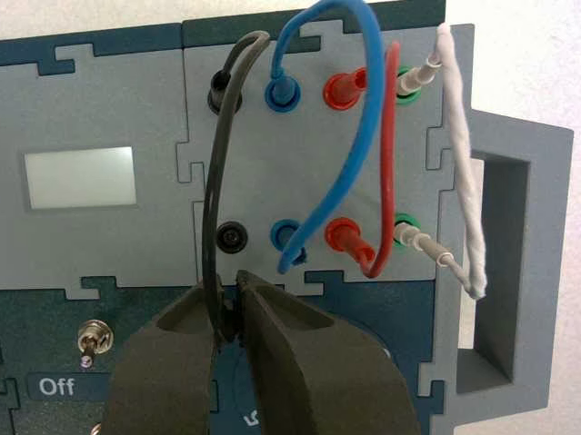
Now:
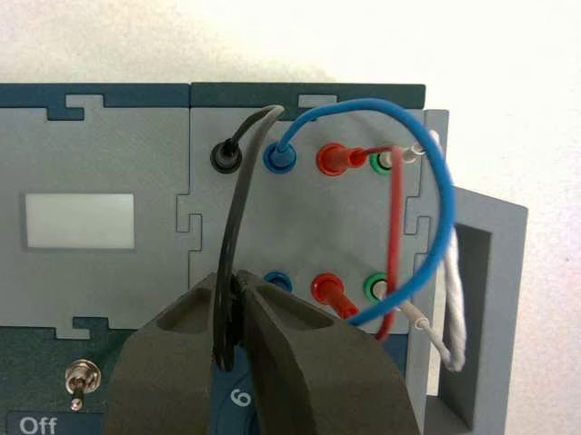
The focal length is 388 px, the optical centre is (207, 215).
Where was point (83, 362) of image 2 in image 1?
[94, 322]
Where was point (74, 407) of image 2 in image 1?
[84, 364]
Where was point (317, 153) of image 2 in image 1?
[324, 85]
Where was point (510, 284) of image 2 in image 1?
[553, 219]
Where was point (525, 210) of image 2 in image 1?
[570, 133]
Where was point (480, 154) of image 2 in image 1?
[518, 87]
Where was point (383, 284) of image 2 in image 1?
[403, 226]
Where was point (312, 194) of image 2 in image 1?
[320, 132]
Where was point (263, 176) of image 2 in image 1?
[264, 117]
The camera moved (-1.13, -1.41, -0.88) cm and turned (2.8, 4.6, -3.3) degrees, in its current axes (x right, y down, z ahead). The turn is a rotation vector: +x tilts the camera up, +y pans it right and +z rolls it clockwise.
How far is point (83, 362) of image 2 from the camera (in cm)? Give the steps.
In image 1: (94, 322)
Lens distortion: small
Without the rotation = (94, 322) rotated by (-2.8, -4.6, 3.3) degrees = (50, 338)
Shift in x = 50 - 83 = -33 px
Pixels from centre = 50 - 207 = -157 px
Depth = (focal length · move right - pixels from centre · move ahead) / shift = (388 · (-1.13) - (-157) · (-0.88)) / (-33) = (-438.44 - 138.16) / (-33) = -576.6 / (-33) = 17.5 cm
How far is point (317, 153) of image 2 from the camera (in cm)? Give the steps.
In image 1: (324, 85)
Lens distortion: small
Without the rotation = (324, 85) rotated by (-2.8, -4.6, 3.3) degrees = (296, 114)
Shift in y = 114 - 153 = -39 px
Pixels from centre = 114 - 215 = -101 px
Depth = (focal length · move down - pixels from centre · move ahead) / shift = (388 · (-1.41) - (-101) · (-0.88)) / (-39) = (-547.08 - 88.88) / (-39) = -635.96 / (-39) = 16.3 cm
